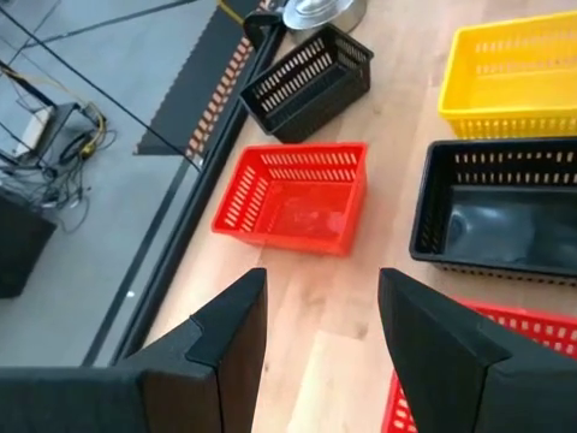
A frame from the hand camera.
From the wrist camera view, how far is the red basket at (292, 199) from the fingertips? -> 13.9 in
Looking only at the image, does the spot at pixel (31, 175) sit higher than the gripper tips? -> yes
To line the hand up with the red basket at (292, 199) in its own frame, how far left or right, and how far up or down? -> 0.2 in left; 3.1 in down
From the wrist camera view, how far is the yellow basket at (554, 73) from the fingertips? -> 15.9 in
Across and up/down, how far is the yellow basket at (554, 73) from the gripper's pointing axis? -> 9.9 in right; 2.4 in up
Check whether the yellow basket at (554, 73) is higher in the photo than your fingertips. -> yes
